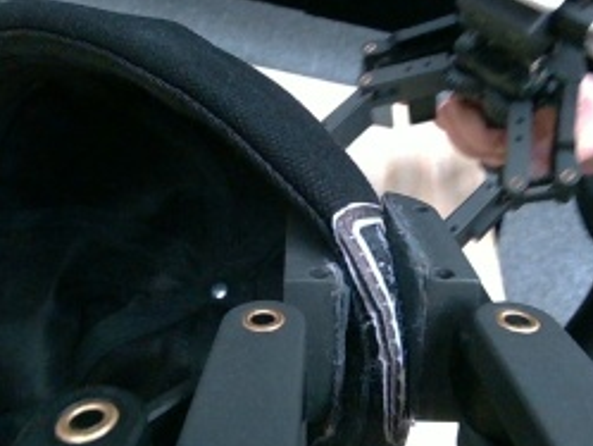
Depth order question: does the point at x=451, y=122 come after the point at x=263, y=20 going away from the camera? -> No
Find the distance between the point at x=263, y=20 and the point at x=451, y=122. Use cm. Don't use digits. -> One hundred twenty-five centimetres
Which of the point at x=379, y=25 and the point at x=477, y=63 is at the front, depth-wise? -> The point at x=477, y=63
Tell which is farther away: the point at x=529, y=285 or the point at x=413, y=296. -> The point at x=529, y=285
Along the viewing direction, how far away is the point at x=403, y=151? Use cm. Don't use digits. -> Forty-two centimetres
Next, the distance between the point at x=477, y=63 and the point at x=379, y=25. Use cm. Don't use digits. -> One hundred twenty-five centimetres
